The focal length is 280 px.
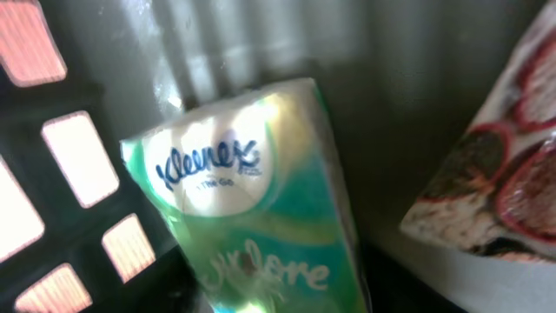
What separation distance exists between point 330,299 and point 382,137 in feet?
0.147

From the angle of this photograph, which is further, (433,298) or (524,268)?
(524,268)

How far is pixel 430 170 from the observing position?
0.078 m

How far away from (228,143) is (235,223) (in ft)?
0.063

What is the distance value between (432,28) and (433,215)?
4.3cm

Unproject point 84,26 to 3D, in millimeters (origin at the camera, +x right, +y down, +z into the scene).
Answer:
(-54, -36, 77)

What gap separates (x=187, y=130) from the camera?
0.214 feet

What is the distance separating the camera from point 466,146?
52 millimetres

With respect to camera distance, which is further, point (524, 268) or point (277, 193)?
point (524, 268)

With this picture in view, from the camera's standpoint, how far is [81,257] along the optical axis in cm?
7.8

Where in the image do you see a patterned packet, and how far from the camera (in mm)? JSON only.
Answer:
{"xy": [495, 191], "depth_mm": 56}

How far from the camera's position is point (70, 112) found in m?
0.076

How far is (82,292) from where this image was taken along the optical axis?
3.07 inches

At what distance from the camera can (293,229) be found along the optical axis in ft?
0.212

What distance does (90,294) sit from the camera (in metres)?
0.080

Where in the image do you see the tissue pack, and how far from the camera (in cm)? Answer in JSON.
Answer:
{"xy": [252, 216], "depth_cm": 6.5}

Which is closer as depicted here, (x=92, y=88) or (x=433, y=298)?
(x=433, y=298)

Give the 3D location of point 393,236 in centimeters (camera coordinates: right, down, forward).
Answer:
(3.7, 2.6, 9.1)

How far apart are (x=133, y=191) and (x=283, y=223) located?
5.6 centimetres
